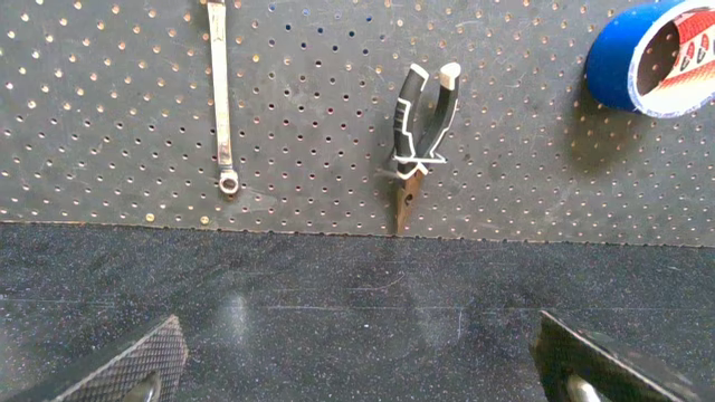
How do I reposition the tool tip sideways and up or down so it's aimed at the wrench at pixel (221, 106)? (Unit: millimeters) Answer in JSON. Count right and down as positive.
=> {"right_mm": -127, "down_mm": -8}
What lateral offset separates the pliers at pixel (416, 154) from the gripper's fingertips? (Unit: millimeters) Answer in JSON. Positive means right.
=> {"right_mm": 45}
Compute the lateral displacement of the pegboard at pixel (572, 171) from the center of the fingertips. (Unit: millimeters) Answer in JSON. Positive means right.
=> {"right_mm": 217}
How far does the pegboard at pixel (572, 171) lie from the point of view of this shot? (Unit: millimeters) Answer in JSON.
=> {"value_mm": 381}
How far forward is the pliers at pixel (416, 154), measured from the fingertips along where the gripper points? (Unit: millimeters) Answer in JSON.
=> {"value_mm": 249}
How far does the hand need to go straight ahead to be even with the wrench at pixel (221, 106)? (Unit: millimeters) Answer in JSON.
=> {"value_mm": 240}
